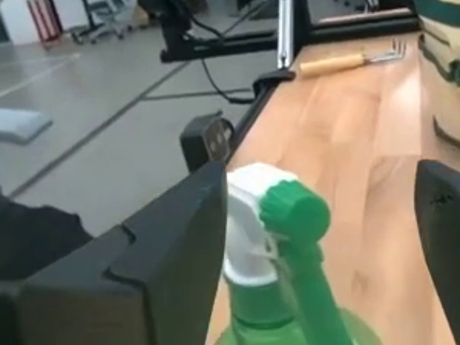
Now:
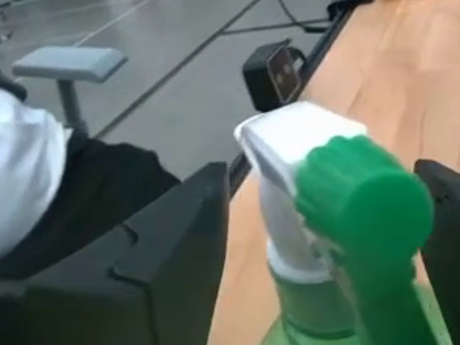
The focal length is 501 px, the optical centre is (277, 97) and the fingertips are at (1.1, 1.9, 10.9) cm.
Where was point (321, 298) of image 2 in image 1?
[267, 296]
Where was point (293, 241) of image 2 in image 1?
[253, 252]
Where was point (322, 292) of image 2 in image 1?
[269, 290]
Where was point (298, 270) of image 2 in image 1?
[254, 275]
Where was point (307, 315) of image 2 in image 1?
[254, 310]
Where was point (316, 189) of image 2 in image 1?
[272, 206]
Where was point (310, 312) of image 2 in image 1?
[257, 308]
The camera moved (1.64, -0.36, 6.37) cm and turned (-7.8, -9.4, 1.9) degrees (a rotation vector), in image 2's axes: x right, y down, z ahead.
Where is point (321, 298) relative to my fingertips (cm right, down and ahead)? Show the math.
Match in image 1: (267, 296)
Lens distortion: small
Without the rotation = (267, 296) rotated by (7.8, 9.4, -1.9) degrees = (354, 221)
Shift in y = 221 - 298 = -77 px
Pixels from centre = 221 - 97 = 124 px
Depth = (focal length * move down - pixels from centre * move ahead) / shift = (501 * (-0.36) - 124 * 6.37) / (-77) = (-180.36 - 789.88) / (-77) = -970.24 / (-77) = 12.6 cm
Right of the camera = (x - centre x) * depth / focal length = (321 - 277) * 12.6 / 501 = 1.1 cm
Down from the camera = (y - centre y) * depth / focal length = (298 - 97) * 12.6 / 501 = 5.1 cm
Offset = (right, down, depth) - fingertips = (1.1, 5.1, 12.6) - (1.1, 1.9, 10.9) = (0.0, 3.2, 1.7) cm
Between the fingers? no
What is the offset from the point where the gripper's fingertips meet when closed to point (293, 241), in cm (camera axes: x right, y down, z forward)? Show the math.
Match in image 1: (253, 252)
Lens distortion: small
Without the rotation = (253, 252) rotated by (7.8, 9.4, -1.9) degrees = (339, 180)
Shift in y = 180 - 241 = -61 px
Pixels from centre = 180 - 97 = 83 px
Depth = (focal length * move down - pixels from centre * move ahead) / shift = (501 * (-0.36) - 83 * 6.37) / (-61) = (-180.36 - 528.71) / (-61) = -709.07 / (-61) = 11.6 cm
Right of the camera = (x - centre x) * depth / focal length = (293 - 277) * 11.6 / 501 = 0.4 cm
Down from the camera = (y - centre y) * depth / focal length = (241 - 97) * 11.6 / 501 = 3.3 cm
Offset = (right, down, depth) - fingertips = (0.4, 3.3, 11.6) - (1.1, 1.9, 10.9) = (-0.7, 1.4, 0.7) cm
Between the fingers? maybe
